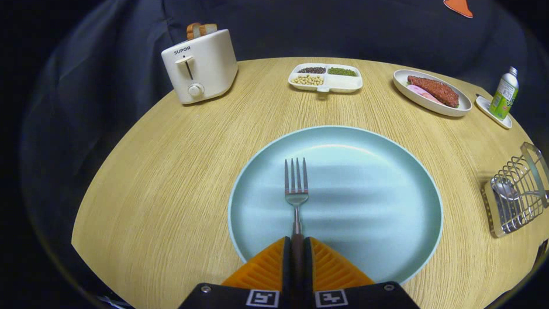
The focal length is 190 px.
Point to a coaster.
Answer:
[504, 123]

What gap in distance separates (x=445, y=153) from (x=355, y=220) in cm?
18.8

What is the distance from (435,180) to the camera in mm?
167

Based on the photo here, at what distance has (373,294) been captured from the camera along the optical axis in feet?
0.167

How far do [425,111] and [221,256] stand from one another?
414 mm

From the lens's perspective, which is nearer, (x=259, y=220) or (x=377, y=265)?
(x=377, y=265)

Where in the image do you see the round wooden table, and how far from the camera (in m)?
[165,190], 0.220 m

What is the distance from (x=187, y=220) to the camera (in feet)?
0.602

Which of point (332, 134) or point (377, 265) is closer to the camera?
point (377, 265)

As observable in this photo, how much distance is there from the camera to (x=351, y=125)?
10.50 inches

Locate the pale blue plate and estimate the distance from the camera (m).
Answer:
(375, 201), 0.164 m

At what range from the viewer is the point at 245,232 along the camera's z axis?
0.155 m

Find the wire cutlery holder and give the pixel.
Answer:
(518, 194)

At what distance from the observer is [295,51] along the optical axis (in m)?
0.617

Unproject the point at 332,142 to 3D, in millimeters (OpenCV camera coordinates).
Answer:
(70, -17, 223)

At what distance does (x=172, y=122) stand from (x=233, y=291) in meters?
0.379

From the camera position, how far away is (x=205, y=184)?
0.716 ft

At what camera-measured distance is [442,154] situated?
0.636ft

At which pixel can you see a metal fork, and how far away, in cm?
[296,187], 19.0 cm

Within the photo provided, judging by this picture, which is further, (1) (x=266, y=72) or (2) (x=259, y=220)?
(1) (x=266, y=72)

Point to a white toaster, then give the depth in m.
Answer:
(200, 66), 0.318 m

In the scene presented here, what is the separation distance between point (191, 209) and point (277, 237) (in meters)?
0.105

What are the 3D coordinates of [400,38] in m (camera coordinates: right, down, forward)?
(0.417, -0.483, 0.439)
